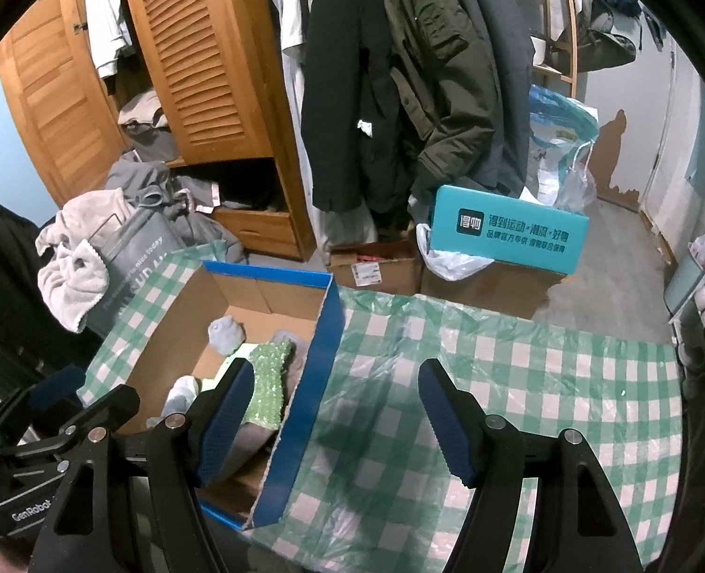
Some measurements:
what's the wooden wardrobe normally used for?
It's used for storing clothes.
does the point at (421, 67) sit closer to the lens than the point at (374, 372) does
Nope.
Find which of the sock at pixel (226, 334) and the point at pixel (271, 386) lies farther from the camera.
The sock.
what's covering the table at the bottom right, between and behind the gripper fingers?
a green and white checked tablecloth
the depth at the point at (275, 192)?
Approx. 1.106 meters.
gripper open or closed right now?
The gripper is open, with its fingers spread apart.
